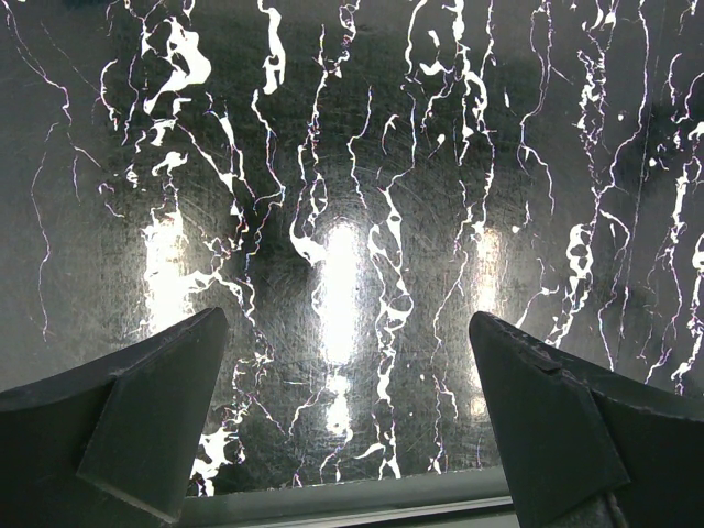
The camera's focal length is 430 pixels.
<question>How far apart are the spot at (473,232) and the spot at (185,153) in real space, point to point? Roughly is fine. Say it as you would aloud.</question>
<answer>Eight inches</answer>
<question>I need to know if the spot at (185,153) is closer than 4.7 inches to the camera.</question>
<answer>No</answer>
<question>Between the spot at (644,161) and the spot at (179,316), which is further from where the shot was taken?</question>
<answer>The spot at (644,161)</answer>
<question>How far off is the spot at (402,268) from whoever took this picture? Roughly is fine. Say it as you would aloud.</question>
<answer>Twelve inches</answer>
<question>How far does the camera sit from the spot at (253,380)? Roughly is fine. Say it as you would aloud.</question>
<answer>Twelve inches</answer>
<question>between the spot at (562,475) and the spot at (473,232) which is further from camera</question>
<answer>The spot at (473,232)</answer>
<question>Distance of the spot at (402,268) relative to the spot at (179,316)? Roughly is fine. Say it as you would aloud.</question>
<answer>Six inches</answer>
